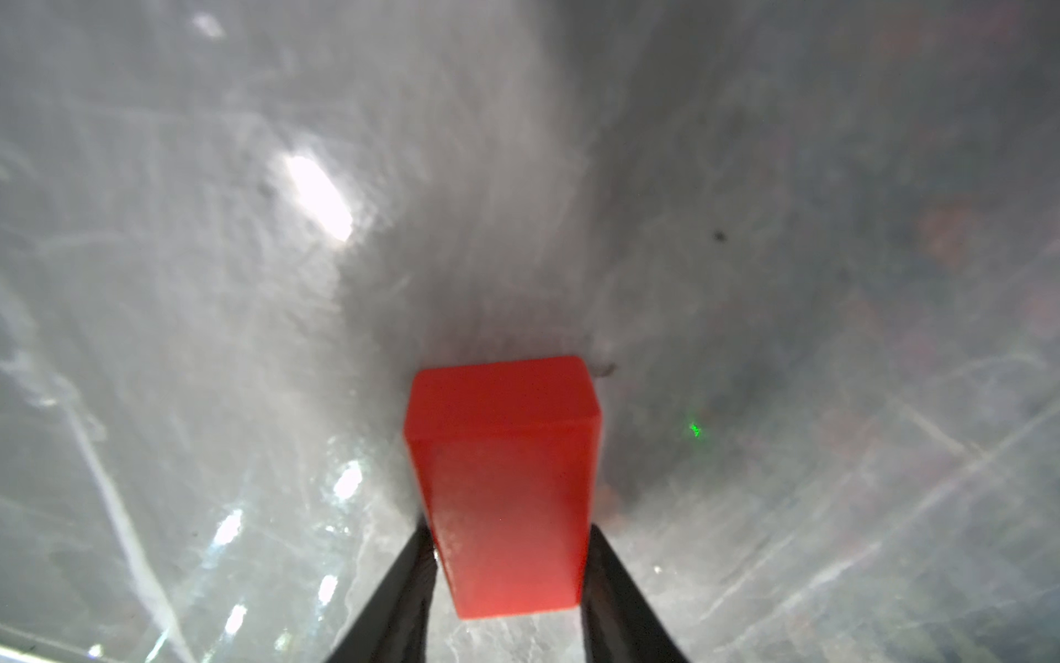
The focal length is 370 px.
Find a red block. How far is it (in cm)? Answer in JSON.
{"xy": [502, 424], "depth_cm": 5.9}
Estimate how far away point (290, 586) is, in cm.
10.3
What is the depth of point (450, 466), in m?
0.062
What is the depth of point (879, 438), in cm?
8.4
